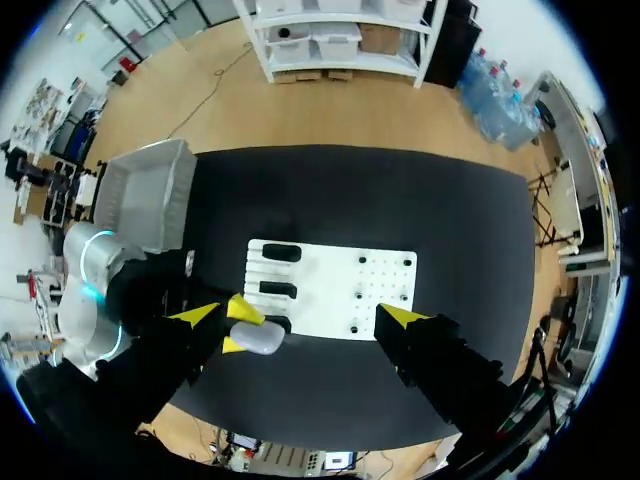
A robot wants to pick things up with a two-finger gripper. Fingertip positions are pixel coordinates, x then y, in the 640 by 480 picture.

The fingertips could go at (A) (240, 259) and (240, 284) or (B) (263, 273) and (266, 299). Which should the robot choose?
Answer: B

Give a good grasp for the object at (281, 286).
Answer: [[279, 299], [282, 275]]

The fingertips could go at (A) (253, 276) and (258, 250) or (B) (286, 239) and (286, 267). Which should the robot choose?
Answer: B

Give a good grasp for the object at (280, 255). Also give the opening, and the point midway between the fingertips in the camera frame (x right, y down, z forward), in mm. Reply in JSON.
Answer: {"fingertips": [[283, 267], [285, 239]], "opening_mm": 48, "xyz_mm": [-37, 34, 351]}

